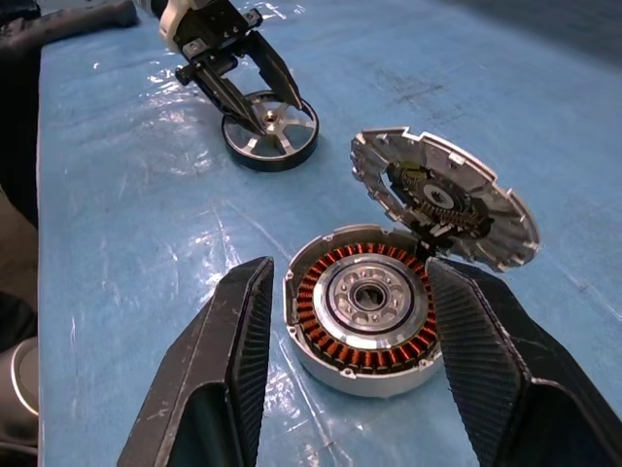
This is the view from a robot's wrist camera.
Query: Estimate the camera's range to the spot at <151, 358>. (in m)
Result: The depth at the spot at <151, 358> is 0.212 m.
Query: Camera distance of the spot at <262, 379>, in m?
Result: Measured from the camera, the spot at <262, 379> is 0.082 m away.
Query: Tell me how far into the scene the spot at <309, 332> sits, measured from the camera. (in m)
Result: The camera sees the spot at <309, 332> at a depth of 0.191 m.
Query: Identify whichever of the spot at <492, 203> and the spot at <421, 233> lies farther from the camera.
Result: Looking at the spot at <492, 203> and the spot at <421, 233>, the one further back is the spot at <421, 233>.
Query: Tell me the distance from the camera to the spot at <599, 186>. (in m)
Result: The range from the camera to the spot at <599, 186> is 0.280 m.
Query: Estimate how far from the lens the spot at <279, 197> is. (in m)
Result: The spot at <279, 197> appears at a camera distance of 0.298 m.
